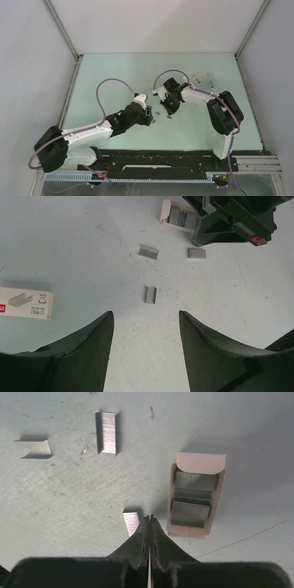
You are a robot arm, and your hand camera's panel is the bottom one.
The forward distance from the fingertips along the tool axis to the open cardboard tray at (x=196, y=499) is 0.6 centimeters.
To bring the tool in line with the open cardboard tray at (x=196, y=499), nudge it right.
